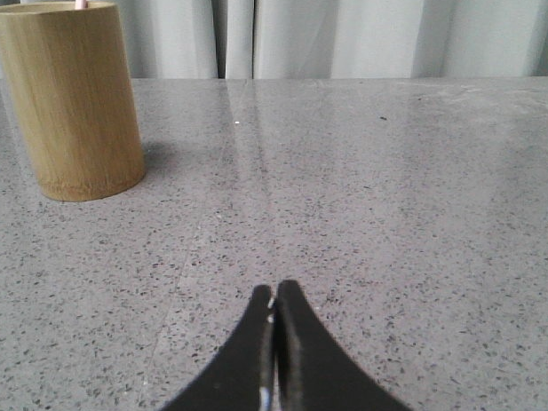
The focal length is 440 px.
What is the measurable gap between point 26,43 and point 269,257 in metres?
0.20

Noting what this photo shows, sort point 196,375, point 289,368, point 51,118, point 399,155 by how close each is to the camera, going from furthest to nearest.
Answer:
point 399,155, point 51,118, point 196,375, point 289,368

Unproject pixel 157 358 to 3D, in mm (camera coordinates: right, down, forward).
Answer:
(-51, 67, 195)

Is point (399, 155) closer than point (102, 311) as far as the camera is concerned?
No

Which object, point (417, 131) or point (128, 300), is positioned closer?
point (128, 300)

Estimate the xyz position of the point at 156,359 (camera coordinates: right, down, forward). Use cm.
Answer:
(-5.1, 6.7, 19.5)

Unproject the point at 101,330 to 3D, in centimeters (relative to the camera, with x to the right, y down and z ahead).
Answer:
(-8.1, 5.9, 21.0)

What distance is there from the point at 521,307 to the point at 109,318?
0.20 metres

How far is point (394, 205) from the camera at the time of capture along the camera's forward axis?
0.31 meters

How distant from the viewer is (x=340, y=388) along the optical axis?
6.8 centimetres

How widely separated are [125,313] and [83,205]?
12.6cm

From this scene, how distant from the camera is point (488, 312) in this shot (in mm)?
219

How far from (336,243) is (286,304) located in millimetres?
176

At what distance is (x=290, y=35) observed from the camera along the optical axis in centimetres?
62.8

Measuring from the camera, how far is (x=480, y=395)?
0.18 m

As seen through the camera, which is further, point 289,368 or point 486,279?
point 486,279

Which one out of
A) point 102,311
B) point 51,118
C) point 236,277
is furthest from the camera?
point 51,118

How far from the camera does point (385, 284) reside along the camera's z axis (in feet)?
0.78

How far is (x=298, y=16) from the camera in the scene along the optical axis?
2.037ft

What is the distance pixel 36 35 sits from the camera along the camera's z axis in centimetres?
26.1

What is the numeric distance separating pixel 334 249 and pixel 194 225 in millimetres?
94

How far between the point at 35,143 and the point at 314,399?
0.30 metres

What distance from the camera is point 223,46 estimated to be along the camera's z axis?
0.65 metres
